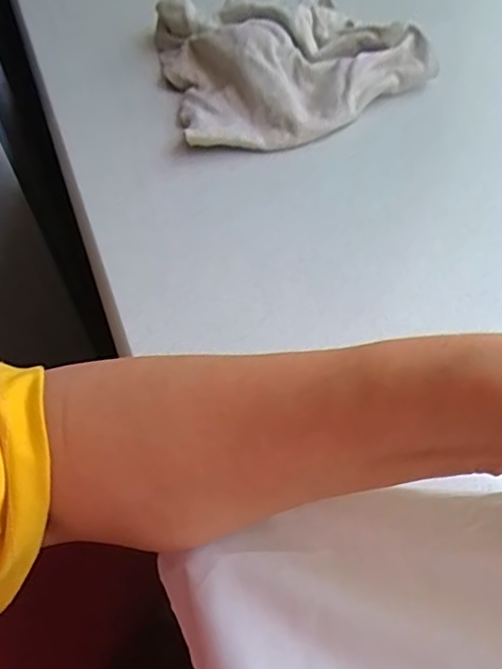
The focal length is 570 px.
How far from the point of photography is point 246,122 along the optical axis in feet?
1.490

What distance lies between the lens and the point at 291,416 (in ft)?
0.679

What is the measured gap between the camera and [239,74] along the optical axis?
47.1 cm

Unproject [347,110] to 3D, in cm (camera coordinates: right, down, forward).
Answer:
(6.9, -14.4, 45.7)

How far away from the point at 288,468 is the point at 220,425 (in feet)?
0.102

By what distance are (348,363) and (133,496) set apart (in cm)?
10.1

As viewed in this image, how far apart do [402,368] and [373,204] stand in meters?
1.100

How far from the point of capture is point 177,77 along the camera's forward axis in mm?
488

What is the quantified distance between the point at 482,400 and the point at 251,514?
10.7 cm

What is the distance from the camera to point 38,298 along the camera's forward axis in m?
0.653

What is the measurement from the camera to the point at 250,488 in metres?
0.219

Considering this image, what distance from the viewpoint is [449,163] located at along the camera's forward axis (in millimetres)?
1219

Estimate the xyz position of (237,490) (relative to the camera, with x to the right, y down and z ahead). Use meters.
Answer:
(-0.005, 0.064, 0.220)

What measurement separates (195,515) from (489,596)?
4.83 inches

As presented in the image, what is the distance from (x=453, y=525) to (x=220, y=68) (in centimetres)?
38.7

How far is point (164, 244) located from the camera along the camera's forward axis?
1.198 metres

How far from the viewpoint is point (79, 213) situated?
0.578 meters

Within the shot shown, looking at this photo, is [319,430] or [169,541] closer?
[319,430]

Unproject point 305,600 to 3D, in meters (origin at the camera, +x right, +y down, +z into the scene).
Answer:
(0.024, 0.115, 0.225)

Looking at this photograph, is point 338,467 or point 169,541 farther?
point 169,541
